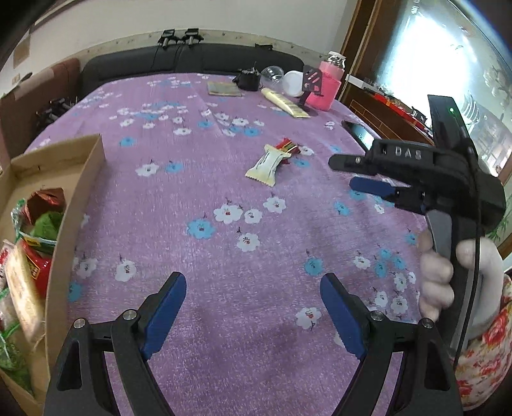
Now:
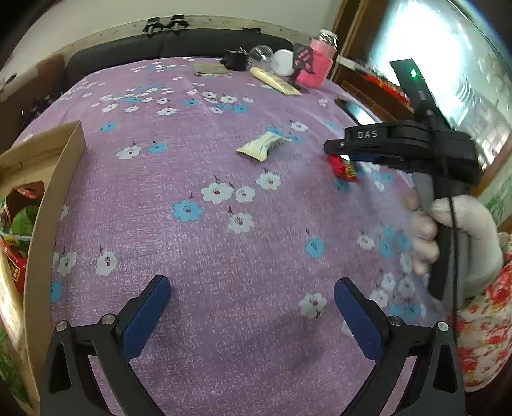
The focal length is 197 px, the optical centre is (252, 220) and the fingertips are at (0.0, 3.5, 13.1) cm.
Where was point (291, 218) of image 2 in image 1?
[293, 239]
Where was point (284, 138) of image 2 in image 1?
[290, 163]
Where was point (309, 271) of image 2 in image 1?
[307, 287]
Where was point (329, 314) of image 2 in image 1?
[322, 326]
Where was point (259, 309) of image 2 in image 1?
[260, 318]
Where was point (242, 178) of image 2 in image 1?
[250, 201]
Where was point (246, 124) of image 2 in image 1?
[256, 148]
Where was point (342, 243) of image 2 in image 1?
[339, 262]
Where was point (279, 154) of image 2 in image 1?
[286, 179]
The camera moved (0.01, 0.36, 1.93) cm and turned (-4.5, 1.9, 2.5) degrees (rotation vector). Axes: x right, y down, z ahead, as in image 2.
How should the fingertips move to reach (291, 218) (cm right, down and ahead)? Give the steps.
Same point in image 1: (293, 239)
Lens distortion: small
Corrected for the turn = (293, 239) rotated by (4.5, -1.9, -2.5) degrees = (287, 222)
Shift in x = 287 − 291 = -4 px, too small to triangulate
Depth by eye ≈ 16.2 cm
Right of the camera = (x − centre x) × depth ÷ focal length = (291 − 252) × 16.2 ÷ 197 = 3.2 cm
Down from the camera = (y − centre y) × depth ÷ focal length = (218 − 220) × 16.2 ÷ 197 = -0.2 cm
Offset = (right, down, depth) − fingertips = (3.2, -0.2, 16.2) − (0.0, 3.5, 13.1) = (3.2, -3.7, 3.1) cm
Between the fingers? no
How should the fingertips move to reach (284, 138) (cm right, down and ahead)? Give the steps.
Same point in image 1: (290, 163)
Lens distortion: small
Corrected for the turn = (290, 163) rotated by (4.5, -1.9, -2.5) degrees = (281, 145)
Shift in y = 145 − 138 = 7 px, too small to triangulate
Depth by eye ≈ 23.3 cm
Right of the camera ≈ 3.9 cm
Down from the camera ≈ -10.4 cm
Offset = (right, down, depth) − fingertips = (3.9, -10.4, 23.3) − (0.0, 3.5, 13.1) = (3.9, -13.9, 10.2) cm
Between the fingers? no
